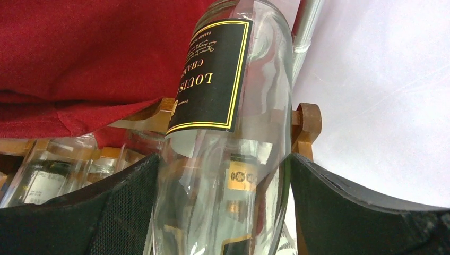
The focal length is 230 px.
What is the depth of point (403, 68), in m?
0.249
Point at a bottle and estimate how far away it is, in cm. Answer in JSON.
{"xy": [219, 210], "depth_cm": 11.4}
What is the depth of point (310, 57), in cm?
34.7
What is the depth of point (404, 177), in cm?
31.2
